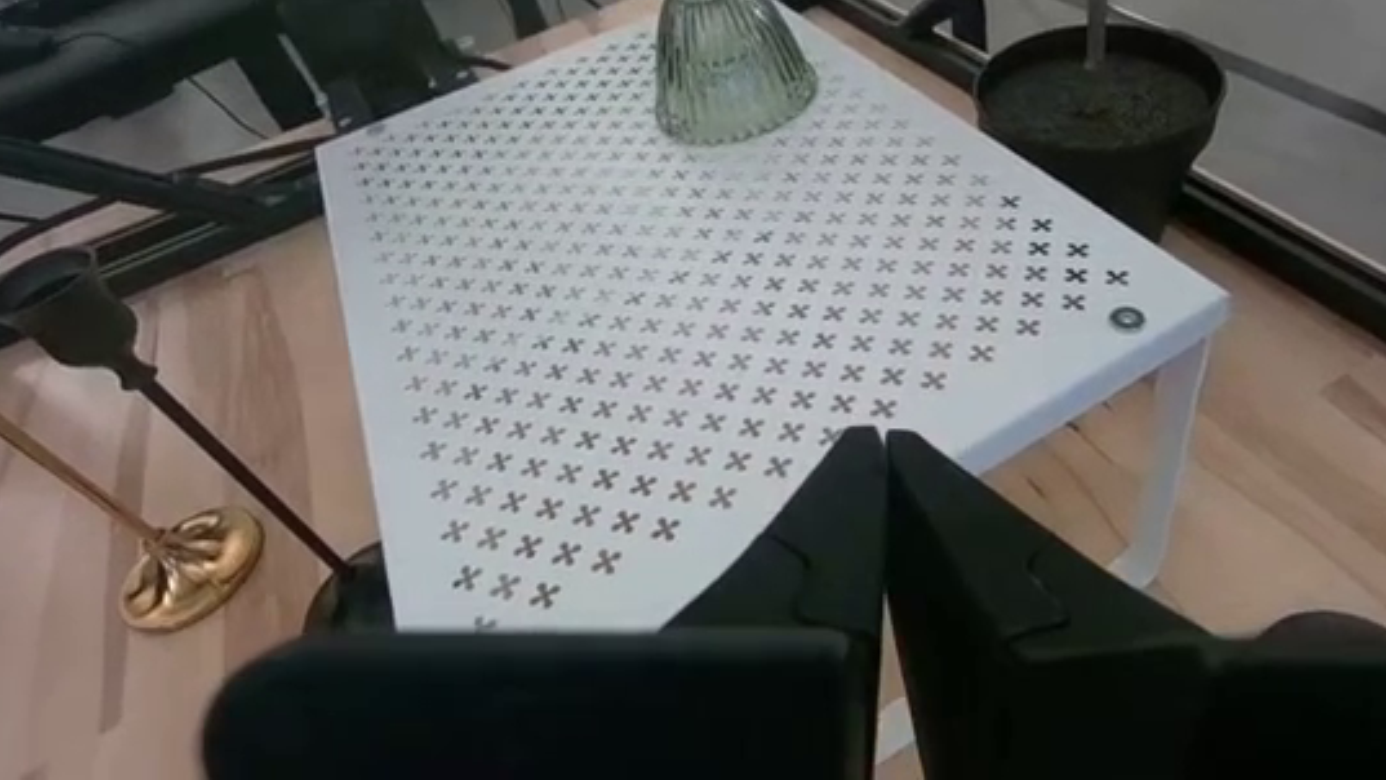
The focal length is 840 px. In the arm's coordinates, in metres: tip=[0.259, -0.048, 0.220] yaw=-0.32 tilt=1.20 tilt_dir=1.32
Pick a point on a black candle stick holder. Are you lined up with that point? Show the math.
Black candle stick holder: pixel (55, 300)
Spot straight below the gripper: (937, 721)
Gap right in the image ≈ -0.242 m
Gap up in the image ≈ 0.116 m
Image right, in the arm's axes = (cos(yaw), sin(yaw)) = (cos(-0.32), sin(-0.32)) = (0.949, -0.315)
Image up, in the arm's axes = (-sin(yaw), cos(yaw)) = (0.315, 0.949)
Move = gap right × image right + gap up × image up = -0.242 × (0.949, -0.315) + 0.116 × (0.315, 0.949) = (-0.193, 0.186) m
Target = tip + move = (0.259, -0.048) + (-0.193, 0.186) = (0.066, 0.138) m
Distance to move = √((-0.193)² + 0.186²) = 0.268 m
Lined up (within 0.02 m)? 0.268 ≥ 0.02, so no
